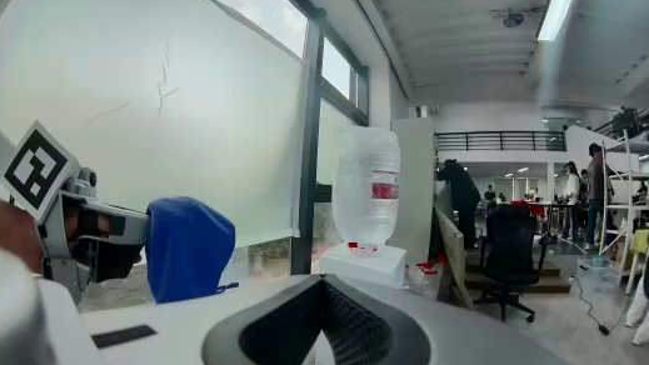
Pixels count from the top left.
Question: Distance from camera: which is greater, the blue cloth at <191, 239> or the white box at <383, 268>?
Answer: white box

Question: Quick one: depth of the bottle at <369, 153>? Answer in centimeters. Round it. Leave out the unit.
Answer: 62

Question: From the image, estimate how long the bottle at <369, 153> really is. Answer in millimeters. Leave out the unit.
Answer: 424

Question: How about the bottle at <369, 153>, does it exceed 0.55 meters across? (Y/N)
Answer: N.

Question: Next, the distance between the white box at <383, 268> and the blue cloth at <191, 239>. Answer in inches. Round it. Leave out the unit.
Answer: 22

